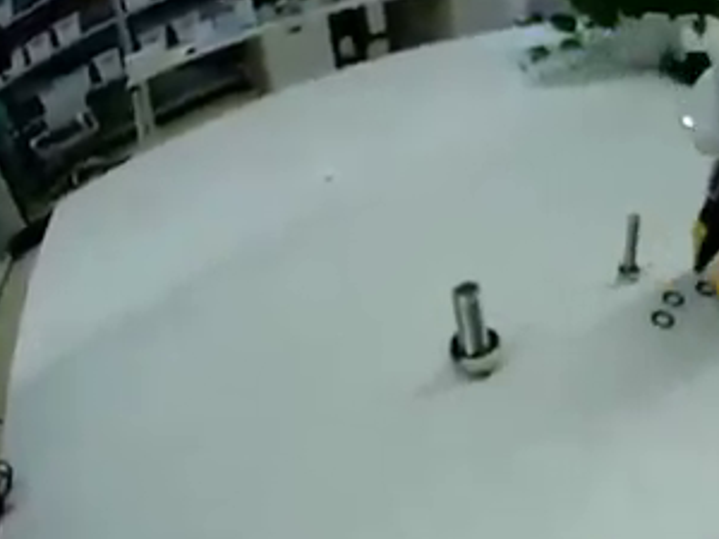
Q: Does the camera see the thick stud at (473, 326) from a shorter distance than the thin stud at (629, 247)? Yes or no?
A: yes
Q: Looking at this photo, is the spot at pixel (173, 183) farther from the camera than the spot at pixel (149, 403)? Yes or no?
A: yes
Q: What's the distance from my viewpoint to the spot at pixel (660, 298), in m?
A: Approximately 0.356 m.
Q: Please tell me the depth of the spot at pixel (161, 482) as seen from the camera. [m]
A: It's 0.344 m away.
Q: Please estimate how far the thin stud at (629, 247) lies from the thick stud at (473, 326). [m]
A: My estimate is 0.167 m.
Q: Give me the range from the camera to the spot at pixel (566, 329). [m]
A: About 0.357 m.
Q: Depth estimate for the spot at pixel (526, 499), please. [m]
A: Its depth is about 0.260 m.
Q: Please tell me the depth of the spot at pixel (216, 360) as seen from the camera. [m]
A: 0.436 m or so.
